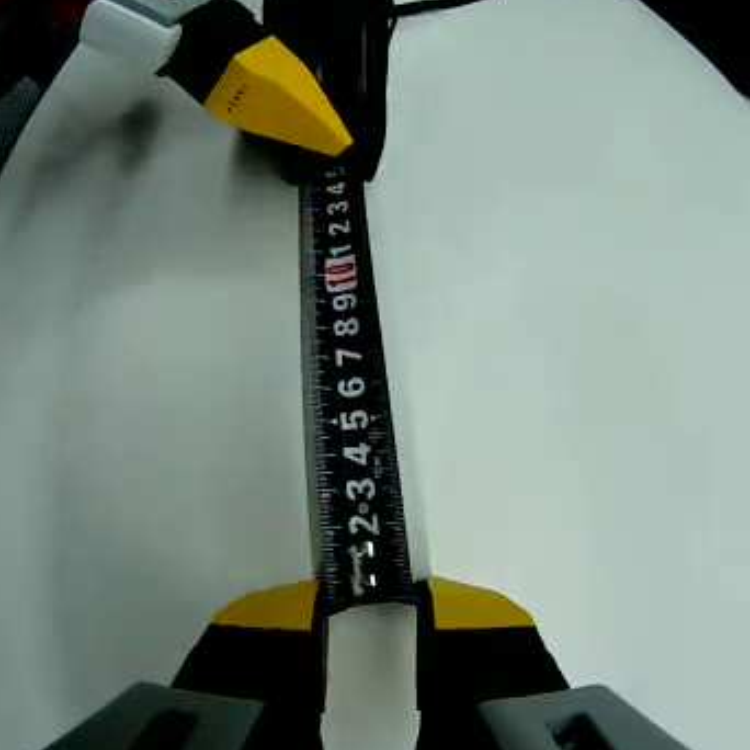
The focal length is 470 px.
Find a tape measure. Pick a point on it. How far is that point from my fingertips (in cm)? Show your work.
Where the fingertips would meet: at (385, 564), depth ≈ 12.5 cm
Tape measure: at (356, 485), depth ≈ 11.7 cm
Ahead = object depth - fingertip depth = 11.7 - 12.5 = -0.8 cm
Right of the fingertips ≈ -0.8 cm
Down from the fingertips ≈ -2.7 cm
Straight-line distance = sqrt(ahead^2 + right^2 + down^2) = sqrt((-0.8)^2 + (-0.8)^2 + (-2.7)^2) = 2.9 cm
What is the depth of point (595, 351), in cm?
15.5
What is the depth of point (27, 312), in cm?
16.0
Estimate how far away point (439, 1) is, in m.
0.25
